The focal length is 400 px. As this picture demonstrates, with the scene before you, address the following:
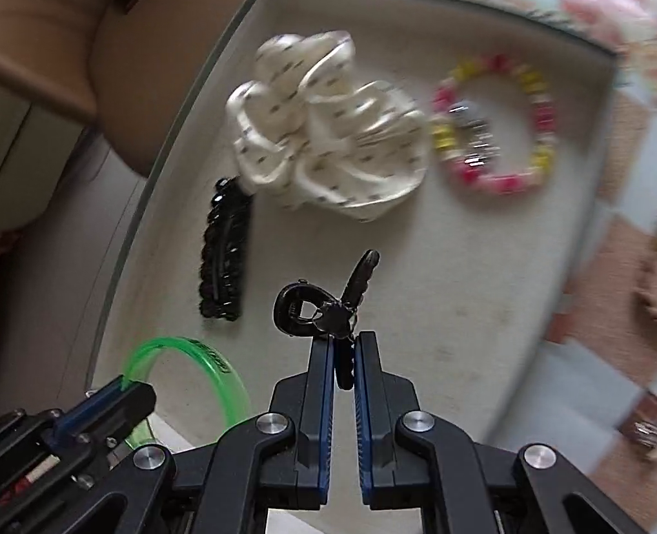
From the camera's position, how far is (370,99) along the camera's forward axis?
16.0 centimetres

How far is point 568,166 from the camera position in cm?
15.4

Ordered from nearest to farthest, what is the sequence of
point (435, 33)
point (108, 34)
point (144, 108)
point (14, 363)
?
point (435, 33)
point (144, 108)
point (108, 34)
point (14, 363)

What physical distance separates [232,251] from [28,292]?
1469 millimetres

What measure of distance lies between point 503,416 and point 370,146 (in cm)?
13.7

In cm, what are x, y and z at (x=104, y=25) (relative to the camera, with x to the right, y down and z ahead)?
(-39.3, -40.9, 51.2)

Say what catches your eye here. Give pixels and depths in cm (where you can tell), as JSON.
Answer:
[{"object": "bangle", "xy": [215, 363]}, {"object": "tray", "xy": [479, 309], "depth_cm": 16.6}]

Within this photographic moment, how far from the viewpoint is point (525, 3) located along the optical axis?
0.167 meters

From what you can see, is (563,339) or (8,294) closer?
(563,339)

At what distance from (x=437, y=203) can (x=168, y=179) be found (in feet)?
0.483

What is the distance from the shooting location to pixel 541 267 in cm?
15.7

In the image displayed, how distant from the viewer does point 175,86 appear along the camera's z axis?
0.416 m

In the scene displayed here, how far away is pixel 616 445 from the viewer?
5.41 inches

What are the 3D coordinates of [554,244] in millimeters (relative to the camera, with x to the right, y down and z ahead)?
(100, -9, 155)

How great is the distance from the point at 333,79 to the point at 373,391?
0.125 m

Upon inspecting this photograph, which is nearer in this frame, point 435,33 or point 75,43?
point 435,33

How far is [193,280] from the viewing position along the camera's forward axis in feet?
0.726

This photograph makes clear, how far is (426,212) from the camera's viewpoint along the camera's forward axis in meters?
0.177
